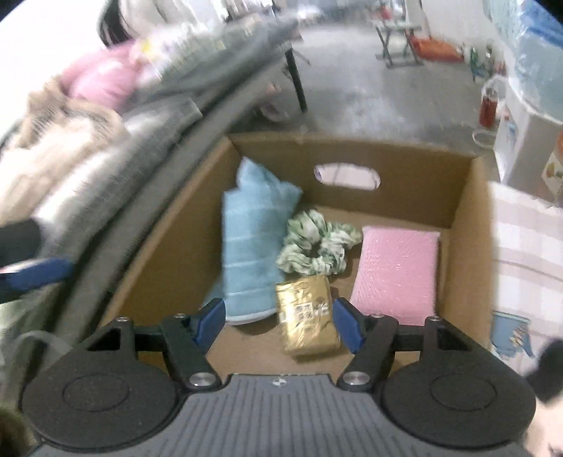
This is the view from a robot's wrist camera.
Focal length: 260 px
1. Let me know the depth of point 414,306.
213 millimetres
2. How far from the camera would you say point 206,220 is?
290 millimetres
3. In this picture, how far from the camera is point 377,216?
305 millimetres
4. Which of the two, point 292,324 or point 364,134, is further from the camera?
Point 364,134
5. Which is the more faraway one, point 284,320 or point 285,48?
Point 285,48
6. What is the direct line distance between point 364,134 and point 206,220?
949 millimetres
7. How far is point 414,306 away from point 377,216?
128 millimetres
